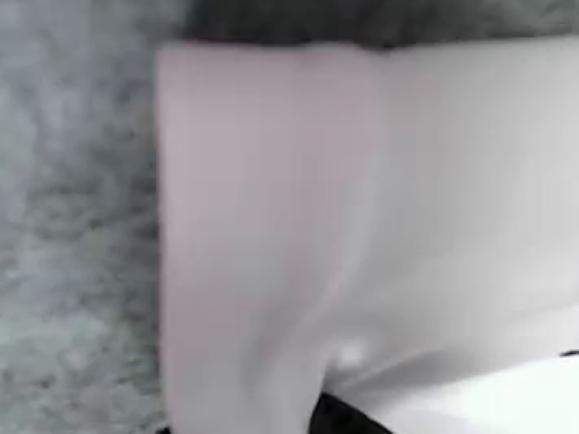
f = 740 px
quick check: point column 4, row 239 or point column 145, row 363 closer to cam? Comparing point column 4, row 239 with point column 145, row 363, the nearer to the camera is point column 4, row 239.
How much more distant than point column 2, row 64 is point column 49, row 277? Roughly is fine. The difference in camera distance, point column 49, row 277 minus point column 2, row 64, is 20 mm.
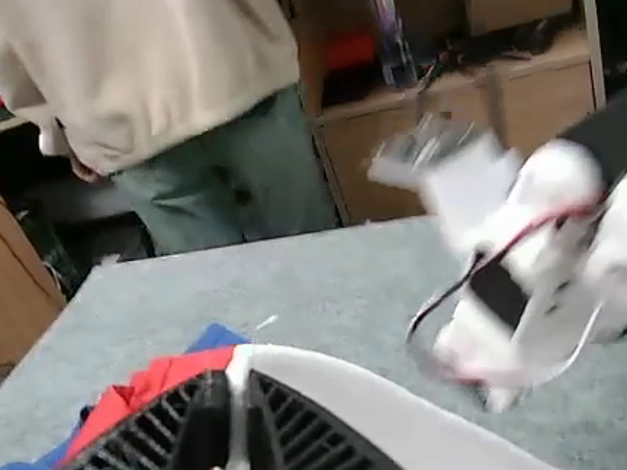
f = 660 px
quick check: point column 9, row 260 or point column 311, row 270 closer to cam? Comparing point column 9, row 260 with point column 311, row 270, the nearer to the camera is point column 311, row 270.
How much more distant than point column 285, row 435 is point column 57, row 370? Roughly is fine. The difference in camera distance, point column 57, row 370 minus point column 285, row 435, is 489 mm.
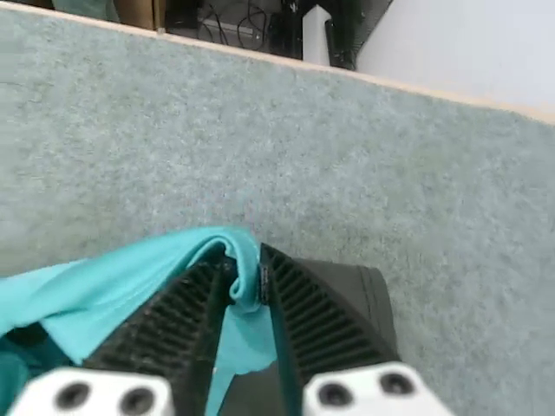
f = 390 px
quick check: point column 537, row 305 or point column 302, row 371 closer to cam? Comparing point column 537, row 305 with point column 302, row 371, the nearer to the camera is point column 302, row 371.
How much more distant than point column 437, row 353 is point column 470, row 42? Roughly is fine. The difference in camera distance, point column 470, row 42 minus point column 437, row 353, is 331 mm.
